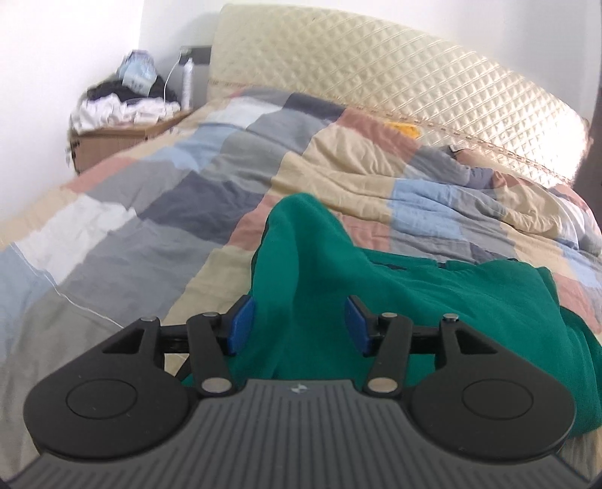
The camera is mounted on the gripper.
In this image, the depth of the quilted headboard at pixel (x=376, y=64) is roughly 87.1 centimeters.
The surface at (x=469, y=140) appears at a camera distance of 94.2 centimeters.
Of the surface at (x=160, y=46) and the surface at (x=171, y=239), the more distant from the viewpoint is the surface at (x=160, y=46).
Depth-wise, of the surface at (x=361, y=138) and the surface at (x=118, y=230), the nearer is the surface at (x=118, y=230).
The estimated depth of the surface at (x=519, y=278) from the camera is 32.1 centimeters.
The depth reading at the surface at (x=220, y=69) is 94.6 centimeters.
